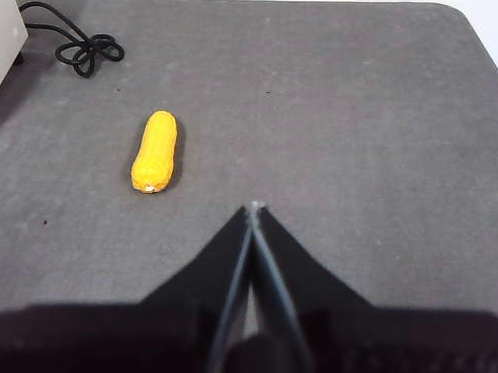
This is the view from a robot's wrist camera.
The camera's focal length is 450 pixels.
Could you tell me the width of the yellow corn cob @ (x=154, y=153)? A rough figure will do.
approximately 44 mm

